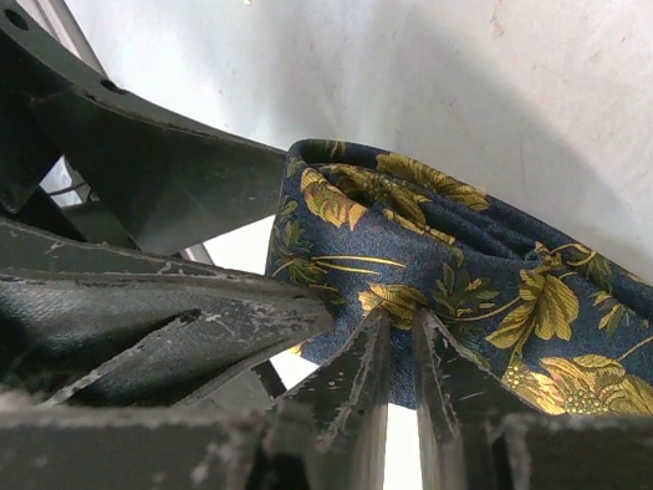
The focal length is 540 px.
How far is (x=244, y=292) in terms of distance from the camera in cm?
13.9

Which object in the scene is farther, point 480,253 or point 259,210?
point 259,210

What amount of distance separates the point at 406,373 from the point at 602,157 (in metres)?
0.079

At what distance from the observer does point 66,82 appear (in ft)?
0.609

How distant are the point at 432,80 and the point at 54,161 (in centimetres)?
13.1

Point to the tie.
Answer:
(530, 316)

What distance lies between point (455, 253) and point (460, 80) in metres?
0.063

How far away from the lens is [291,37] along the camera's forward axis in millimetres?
217

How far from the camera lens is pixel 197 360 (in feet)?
0.494

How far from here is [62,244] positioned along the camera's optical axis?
13.2 centimetres

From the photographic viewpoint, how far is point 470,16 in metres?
0.155

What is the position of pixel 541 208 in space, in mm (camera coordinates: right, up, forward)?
(64, 11, 152)

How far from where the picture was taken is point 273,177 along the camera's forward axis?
0.671 feet

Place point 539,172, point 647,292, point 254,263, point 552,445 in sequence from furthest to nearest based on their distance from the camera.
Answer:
point 254,263, point 539,172, point 647,292, point 552,445

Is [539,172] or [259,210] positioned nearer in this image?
[539,172]

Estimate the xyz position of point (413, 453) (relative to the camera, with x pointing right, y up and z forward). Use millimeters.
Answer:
(37, -88, 222)

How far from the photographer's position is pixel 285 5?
215 millimetres

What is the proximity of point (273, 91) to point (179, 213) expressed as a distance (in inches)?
2.59
